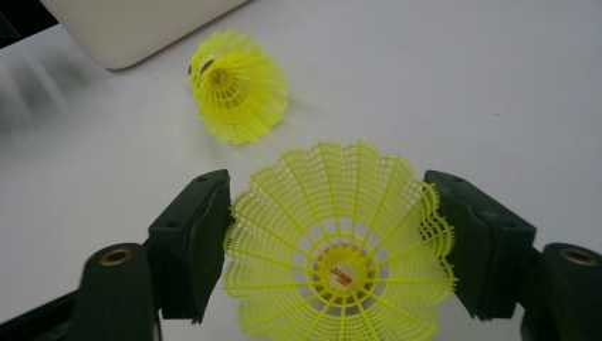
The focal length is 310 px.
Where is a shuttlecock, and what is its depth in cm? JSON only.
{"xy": [237, 76], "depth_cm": 24.2}
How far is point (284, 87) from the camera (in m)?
0.22
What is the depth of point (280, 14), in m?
0.34
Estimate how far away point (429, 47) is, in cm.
25.8
